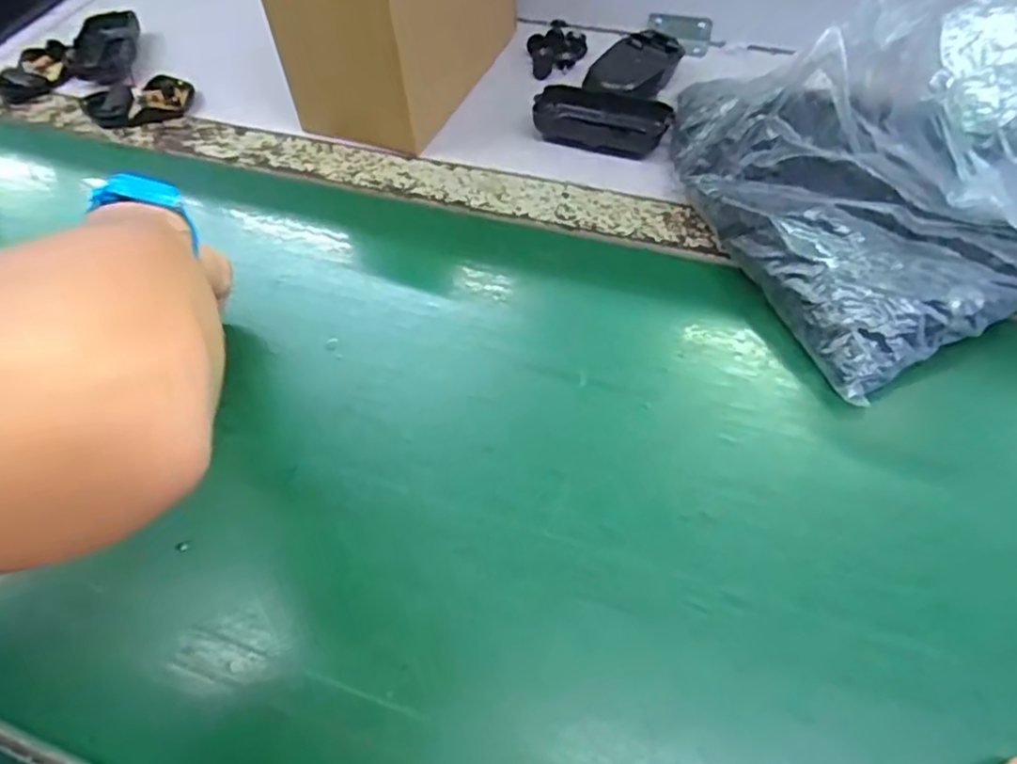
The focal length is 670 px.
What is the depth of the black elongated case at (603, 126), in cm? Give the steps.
Edges: (532, 108), (666, 131)
Actual size ≈ 11.1 cm
Size in the image = sqrt((666 - 532)^2 + (131 - 108)^2) = 136 px
Depth = focal length * actual size / size in the image = 670 * 11.1 / 136 = 54.7 cm
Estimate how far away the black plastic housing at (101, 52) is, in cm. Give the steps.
Edges: (105, 12), (105, 85)
Actual size ≈ 7.3 cm
Size in the image = 85 - 12 = 73 px
Depth = focal length * actual size / size in the image = 670 * 7.3 / 73 = 67.0 cm
